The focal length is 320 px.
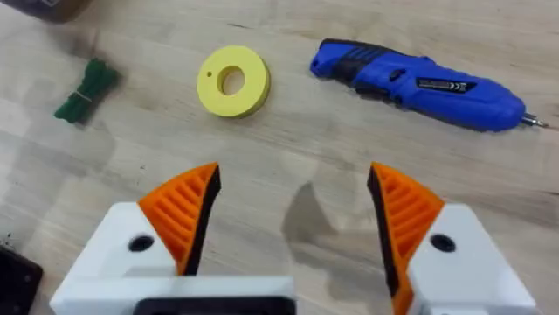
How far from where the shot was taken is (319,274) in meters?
0.343

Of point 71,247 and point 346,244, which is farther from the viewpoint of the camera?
point 71,247

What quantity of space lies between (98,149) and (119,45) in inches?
5.87

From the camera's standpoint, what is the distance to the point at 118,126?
433 mm

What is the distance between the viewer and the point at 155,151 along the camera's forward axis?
0.413 meters

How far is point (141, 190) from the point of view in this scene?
41.1cm

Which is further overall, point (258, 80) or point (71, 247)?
point (71, 247)

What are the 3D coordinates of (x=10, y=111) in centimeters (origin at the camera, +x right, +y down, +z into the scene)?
(-41.4, -6.3, 48.4)

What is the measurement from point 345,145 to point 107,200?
31.5 cm

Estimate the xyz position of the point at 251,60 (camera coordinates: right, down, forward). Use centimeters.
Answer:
(-3.7, -11.0, 38.1)

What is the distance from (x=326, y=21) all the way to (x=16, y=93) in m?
0.476

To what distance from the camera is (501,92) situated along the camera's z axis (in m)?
0.289

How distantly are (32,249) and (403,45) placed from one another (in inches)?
21.56

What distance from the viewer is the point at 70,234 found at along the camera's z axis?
42.7 cm

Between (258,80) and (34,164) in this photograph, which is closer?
(258,80)

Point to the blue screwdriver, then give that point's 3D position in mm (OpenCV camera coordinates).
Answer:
(419, 78), at (131, -71, 306)

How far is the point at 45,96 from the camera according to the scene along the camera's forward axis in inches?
18.58

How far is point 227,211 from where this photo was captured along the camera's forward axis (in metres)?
0.378
